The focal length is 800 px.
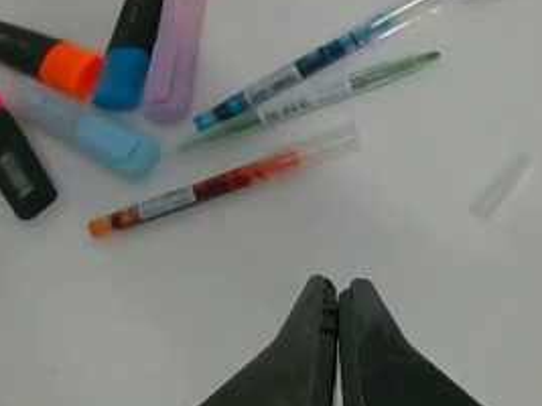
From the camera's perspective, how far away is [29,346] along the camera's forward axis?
393mm

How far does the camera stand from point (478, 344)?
12.09 inches

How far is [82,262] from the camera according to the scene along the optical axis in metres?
0.404

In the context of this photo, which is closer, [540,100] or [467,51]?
[540,100]

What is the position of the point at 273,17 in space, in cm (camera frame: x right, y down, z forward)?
(0.2, -10.1, 43.3)

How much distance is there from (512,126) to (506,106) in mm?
11

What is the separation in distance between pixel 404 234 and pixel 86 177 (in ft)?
0.589

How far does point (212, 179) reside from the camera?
0.388 meters

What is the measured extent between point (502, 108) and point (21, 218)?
0.249 m

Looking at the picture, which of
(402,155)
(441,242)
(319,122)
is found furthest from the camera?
(319,122)

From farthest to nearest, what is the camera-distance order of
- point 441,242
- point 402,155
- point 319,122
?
point 319,122
point 402,155
point 441,242

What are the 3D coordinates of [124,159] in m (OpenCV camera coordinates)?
(-0.072, -0.022, 0.406)

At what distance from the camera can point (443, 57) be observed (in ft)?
1.237

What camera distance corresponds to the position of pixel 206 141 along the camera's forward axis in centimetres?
40.9

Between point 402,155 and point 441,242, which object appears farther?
point 402,155

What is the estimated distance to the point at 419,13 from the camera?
0.395 m

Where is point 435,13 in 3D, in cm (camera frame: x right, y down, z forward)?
(8.3, -9.5, 39.1)

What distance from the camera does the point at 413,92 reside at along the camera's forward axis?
1.230 feet

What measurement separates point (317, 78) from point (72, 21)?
0.179 meters

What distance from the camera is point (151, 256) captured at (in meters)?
0.390

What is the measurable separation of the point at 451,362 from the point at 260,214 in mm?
116

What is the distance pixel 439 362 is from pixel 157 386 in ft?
0.408
